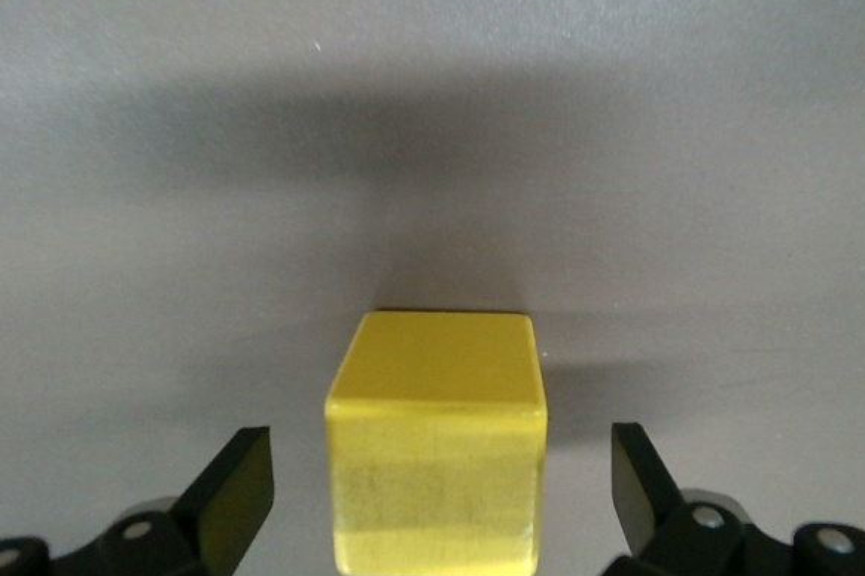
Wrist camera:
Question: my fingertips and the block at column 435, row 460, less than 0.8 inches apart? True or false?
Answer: false

